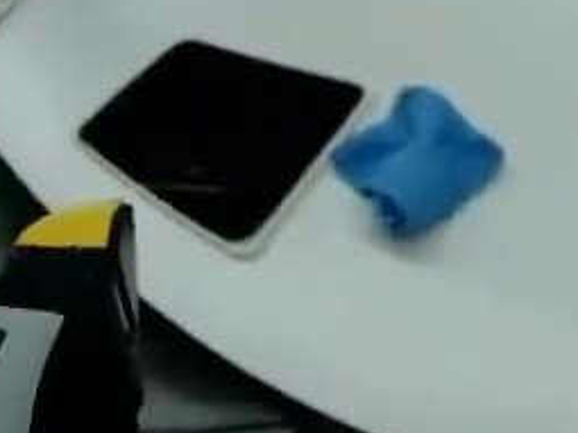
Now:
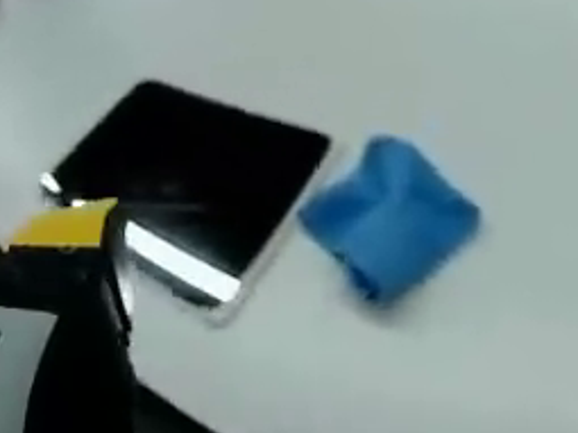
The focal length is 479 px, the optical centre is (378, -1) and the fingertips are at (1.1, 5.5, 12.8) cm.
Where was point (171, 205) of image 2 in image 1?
[204, 148]
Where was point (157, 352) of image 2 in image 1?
[180, 283]
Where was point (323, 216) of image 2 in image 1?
[353, 157]
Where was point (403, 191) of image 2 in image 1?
[432, 135]
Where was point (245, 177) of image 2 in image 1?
[279, 124]
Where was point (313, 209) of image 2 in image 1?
[344, 151]
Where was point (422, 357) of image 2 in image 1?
[443, 293]
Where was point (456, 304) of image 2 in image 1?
[480, 241]
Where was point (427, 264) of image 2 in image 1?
[452, 204]
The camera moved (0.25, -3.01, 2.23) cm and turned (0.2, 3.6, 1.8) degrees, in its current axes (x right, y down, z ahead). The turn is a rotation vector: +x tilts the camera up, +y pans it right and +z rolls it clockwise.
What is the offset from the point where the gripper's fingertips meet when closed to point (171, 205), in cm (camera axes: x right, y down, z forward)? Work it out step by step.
In image 1: (204, 148)
Lens distortion: too large to triangulate
Depth ≈ 29.4 cm
Right of the camera ≈ -14.7 cm
Down from the camera ≈ 14.6 cm
Offset = (right, down, depth) - fingertips = (-14.7, 14.6, 29.4) - (1.1, 5.5, 12.8) = (-15.8, 9.1, 16.6) cm
Between the fingers? no
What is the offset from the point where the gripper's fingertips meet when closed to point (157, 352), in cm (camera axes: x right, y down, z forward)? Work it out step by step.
In image 1: (180, 283)
Lens distortion: too large to triangulate
Depth ≈ 20.0 cm
Right of the camera ≈ -12.9 cm
Down from the camera ≈ 20.6 cm
Offset = (right, down, depth) - fingertips = (-12.9, 20.6, 20.0) - (1.1, 5.5, 12.8) = (-14.0, 15.1, 7.2) cm
Between the fingers? no
